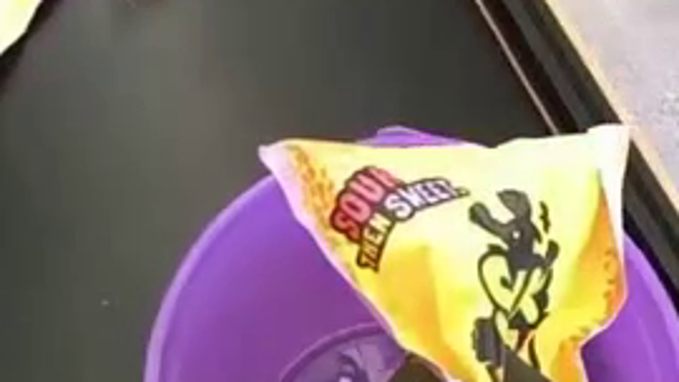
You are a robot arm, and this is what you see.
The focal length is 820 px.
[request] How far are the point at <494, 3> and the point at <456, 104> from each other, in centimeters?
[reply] roughly 6.1 centimetres
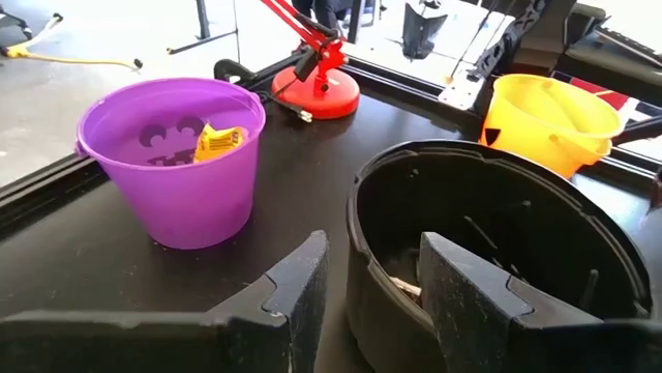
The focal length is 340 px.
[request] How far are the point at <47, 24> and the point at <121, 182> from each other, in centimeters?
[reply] roughly 334.1 centimetres
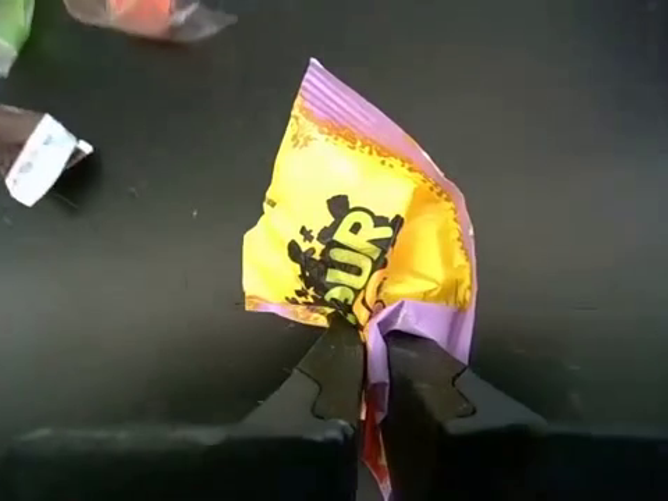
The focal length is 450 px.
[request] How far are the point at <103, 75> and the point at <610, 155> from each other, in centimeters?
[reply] roughly 16.3 centimetres
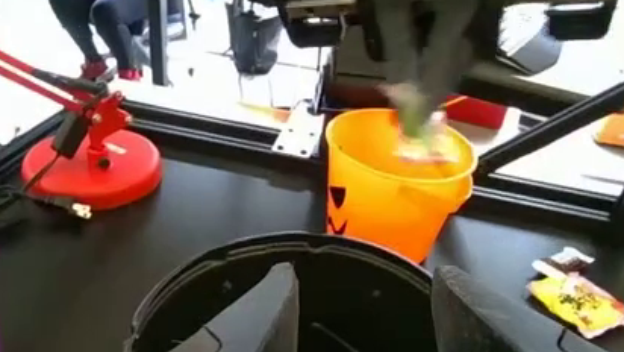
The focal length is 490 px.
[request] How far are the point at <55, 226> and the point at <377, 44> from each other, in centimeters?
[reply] roughly 37.5 centimetres
